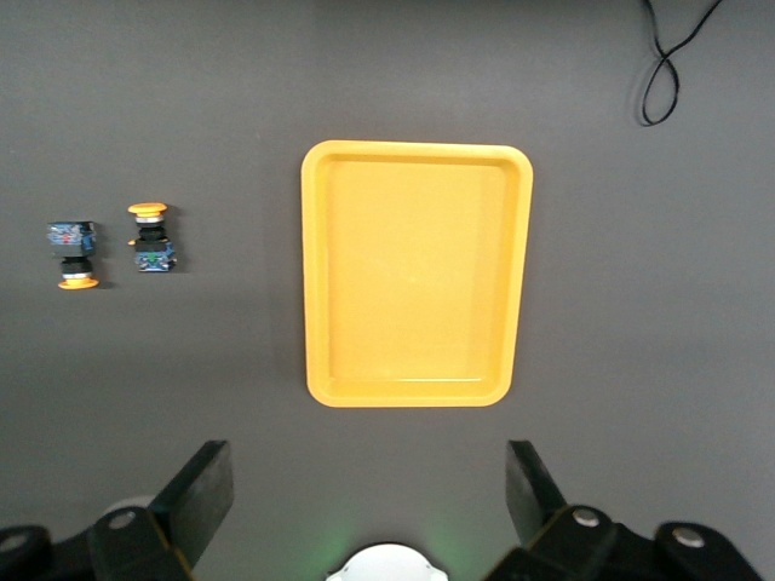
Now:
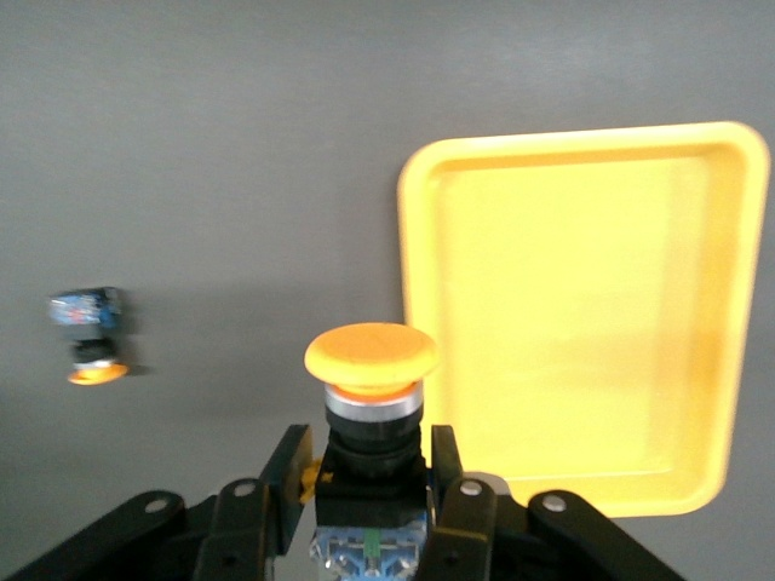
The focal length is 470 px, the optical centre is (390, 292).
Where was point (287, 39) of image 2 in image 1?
[232, 61]
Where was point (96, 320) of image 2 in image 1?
[78, 242]
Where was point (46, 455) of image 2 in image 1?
[28, 346]
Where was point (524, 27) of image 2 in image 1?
[389, 72]
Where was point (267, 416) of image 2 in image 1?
[201, 325]
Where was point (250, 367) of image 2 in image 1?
[191, 287]
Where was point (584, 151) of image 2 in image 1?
[421, 156]
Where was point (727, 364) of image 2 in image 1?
[512, 304]
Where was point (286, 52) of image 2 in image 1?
[231, 70]
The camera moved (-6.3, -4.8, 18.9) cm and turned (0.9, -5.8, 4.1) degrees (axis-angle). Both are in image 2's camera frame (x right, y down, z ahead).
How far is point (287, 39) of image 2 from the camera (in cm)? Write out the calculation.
Same point in image 1: (232, 61)
Lens distortion: small
Corrected for the turn = (232, 61) rotated by (-0.9, 5.8, -4.1) degrees = (269, 86)
Parallax in y = 86 - 39 = 47 px
Pixels from centre = 86 - 292 = -206 px
Depth = (focal length · move down - pixels from centre · move ahead) / parallax = (470 · (-4.8) - (-206) · 18.9) / 47 = (-2256 - (-3893.4)) / 47 = 1637.4 / 47 = 34.8 cm
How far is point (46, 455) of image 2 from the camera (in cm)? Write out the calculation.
Same point in image 1: (28, 346)
Lens distortion: small
Corrected for the turn = (28, 346) rotated by (-0.9, 5.8, -4.1) degrees = (102, 372)
Parallax in y = 372 - 455 = -83 px
Pixels from centre = 372 - 292 = 80 px
Depth = (focal length · move down - pixels from centre · move ahead) / parallax = (470 · (-4.8) - 80 · 18.9) / (-83) = (-2256 - 1512) / (-83) = -3768 / (-83) = 45.4 cm
